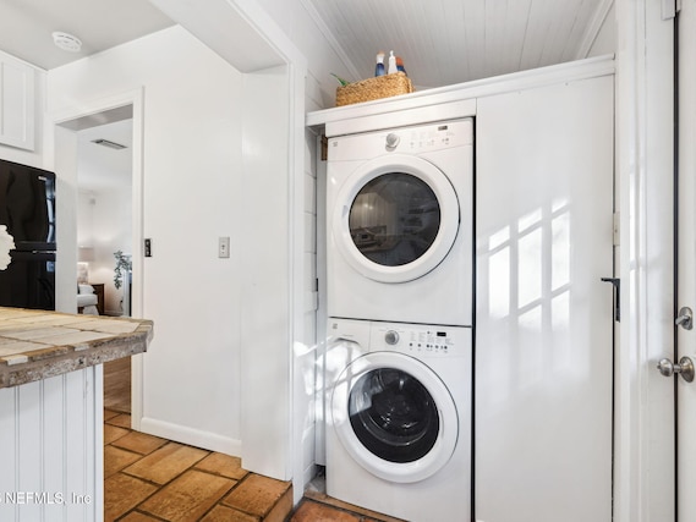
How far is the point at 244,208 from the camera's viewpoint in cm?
170

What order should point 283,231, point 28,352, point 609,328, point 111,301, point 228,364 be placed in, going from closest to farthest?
point 28,352 < point 609,328 < point 283,231 < point 228,364 < point 111,301

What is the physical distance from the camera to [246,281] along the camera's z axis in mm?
1677

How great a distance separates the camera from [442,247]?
1448 millimetres

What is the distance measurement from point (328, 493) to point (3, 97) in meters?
3.03

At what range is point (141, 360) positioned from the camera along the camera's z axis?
2.10m

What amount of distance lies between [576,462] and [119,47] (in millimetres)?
3175

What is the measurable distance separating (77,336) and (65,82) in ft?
8.39

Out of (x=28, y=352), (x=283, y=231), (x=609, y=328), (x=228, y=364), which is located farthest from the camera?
(x=228, y=364)

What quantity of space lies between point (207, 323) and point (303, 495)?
3.27 ft

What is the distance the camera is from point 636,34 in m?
1.15

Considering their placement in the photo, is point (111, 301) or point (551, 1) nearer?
point (551, 1)

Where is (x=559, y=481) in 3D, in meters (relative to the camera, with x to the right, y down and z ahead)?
(0.79, 0.83, 1.35)

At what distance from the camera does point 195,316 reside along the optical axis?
200 cm

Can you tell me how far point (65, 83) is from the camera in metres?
2.39

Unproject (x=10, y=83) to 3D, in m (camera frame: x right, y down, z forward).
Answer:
(-2.16, -1.13, 2.28)

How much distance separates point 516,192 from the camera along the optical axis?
55.3 inches

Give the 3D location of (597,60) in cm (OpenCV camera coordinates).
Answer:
(91, -73, 130)

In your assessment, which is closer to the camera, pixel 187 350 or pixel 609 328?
pixel 609 328

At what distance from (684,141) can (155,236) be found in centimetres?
238

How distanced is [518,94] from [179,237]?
5.97 feet

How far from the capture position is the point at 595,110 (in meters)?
1.31

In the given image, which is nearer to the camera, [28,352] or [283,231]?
[28,352]
